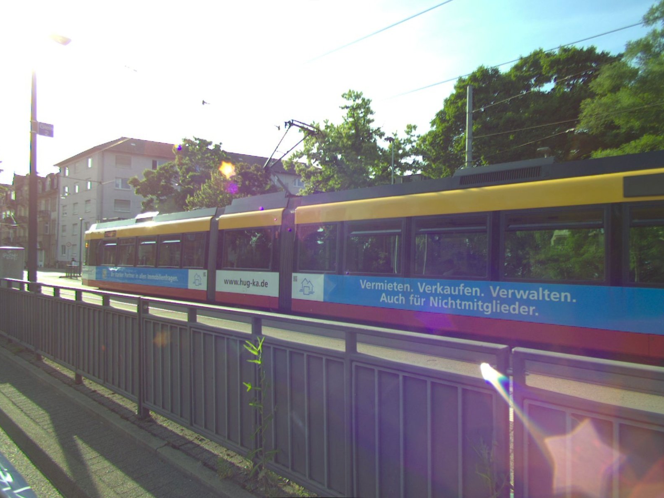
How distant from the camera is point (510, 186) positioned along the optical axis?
7.52m

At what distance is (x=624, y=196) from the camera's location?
644 centimetres

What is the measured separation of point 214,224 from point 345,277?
5.63 m

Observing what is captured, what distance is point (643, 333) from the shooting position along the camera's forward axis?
6190 millimetres

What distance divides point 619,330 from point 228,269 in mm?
9809

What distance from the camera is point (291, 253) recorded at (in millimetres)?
10977

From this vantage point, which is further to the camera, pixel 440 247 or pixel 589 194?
pixel 440 247

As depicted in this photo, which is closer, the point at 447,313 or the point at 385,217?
the point at 447,313

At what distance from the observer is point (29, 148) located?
5.71 m

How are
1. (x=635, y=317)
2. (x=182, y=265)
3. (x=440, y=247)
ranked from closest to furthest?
(x=635, y=317), (x=440, y=247), (x=182, y=265)

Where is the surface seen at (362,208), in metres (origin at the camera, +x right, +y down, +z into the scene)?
(0.68, -0.90, 9.56)

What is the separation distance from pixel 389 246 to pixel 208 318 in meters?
5.49

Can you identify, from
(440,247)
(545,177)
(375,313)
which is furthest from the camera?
(440,247)

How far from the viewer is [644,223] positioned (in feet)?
20.6

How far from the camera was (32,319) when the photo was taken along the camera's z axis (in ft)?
17.0

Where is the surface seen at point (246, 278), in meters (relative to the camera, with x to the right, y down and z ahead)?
(-2.50, 0.84, 11.98)

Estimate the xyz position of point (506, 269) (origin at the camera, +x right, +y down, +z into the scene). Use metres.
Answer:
(3.09, 0.34, 7.47)

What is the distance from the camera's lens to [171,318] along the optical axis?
11.2 meters

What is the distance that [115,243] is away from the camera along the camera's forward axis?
72.6 feet

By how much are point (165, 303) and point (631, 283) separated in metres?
13.8

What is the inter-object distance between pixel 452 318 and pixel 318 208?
4.25 metres

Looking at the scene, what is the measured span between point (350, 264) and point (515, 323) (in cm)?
374
